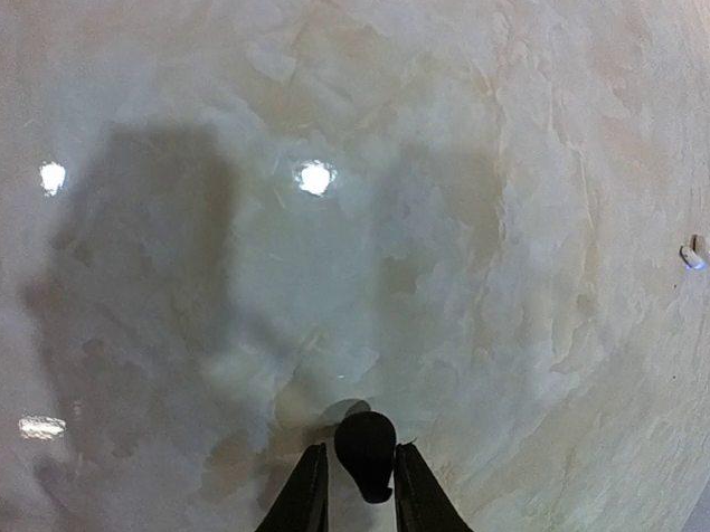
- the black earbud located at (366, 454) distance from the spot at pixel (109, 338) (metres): 0.074
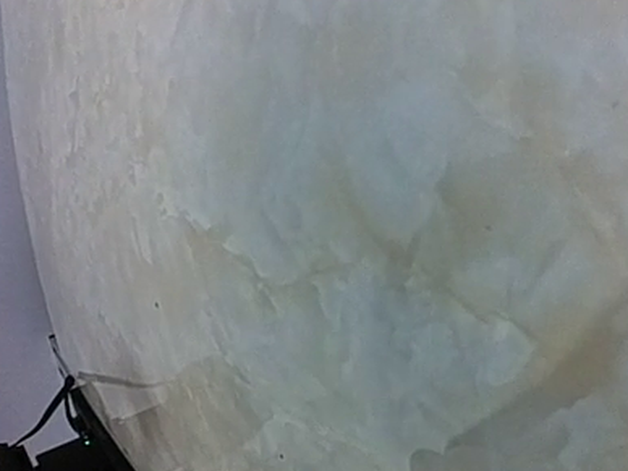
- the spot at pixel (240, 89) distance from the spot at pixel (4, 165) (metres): 0.528
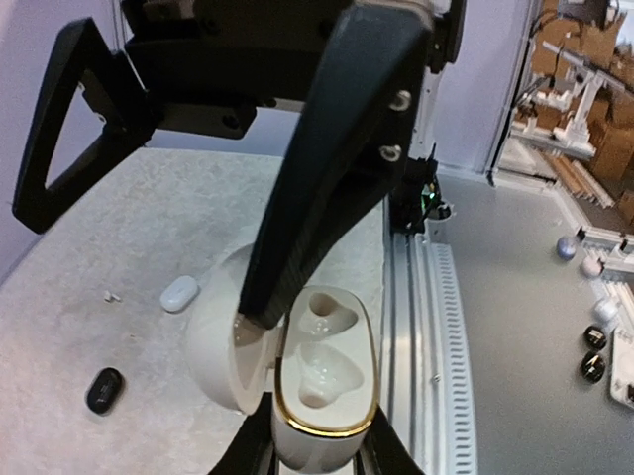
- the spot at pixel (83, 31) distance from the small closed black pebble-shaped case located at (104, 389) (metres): 0.411
